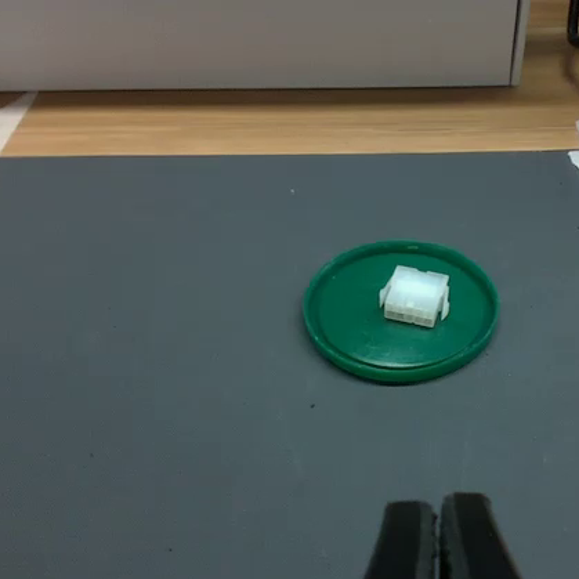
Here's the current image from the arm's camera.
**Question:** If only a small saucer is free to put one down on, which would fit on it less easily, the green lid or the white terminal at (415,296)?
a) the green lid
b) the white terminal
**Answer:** a

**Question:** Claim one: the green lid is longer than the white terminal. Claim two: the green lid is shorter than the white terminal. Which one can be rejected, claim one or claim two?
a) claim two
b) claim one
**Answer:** a

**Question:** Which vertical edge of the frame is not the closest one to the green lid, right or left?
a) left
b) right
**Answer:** a

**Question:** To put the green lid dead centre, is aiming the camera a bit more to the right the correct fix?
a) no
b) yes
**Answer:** b

